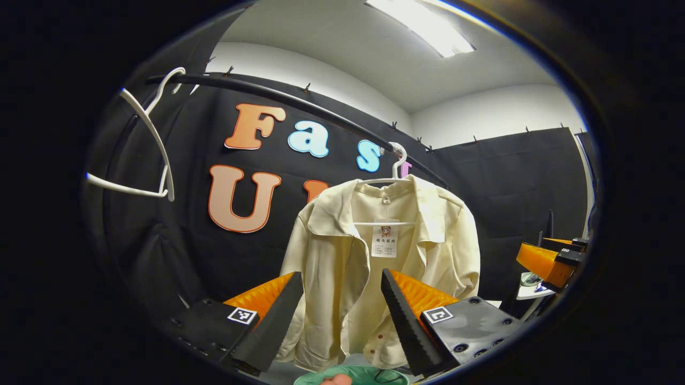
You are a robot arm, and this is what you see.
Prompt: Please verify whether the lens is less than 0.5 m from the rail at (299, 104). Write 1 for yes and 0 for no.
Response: 1

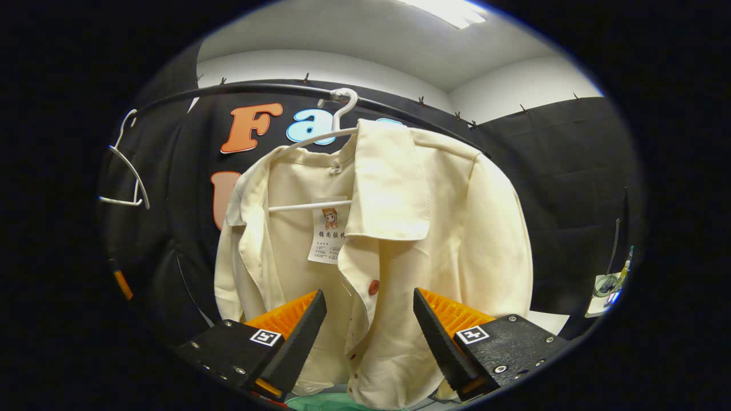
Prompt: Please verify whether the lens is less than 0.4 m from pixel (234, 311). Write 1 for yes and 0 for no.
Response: 1

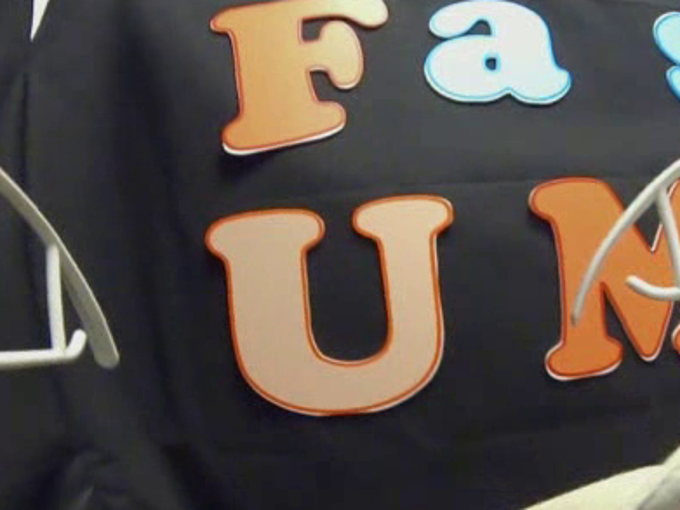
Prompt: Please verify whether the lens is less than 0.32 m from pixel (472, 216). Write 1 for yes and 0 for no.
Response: 0

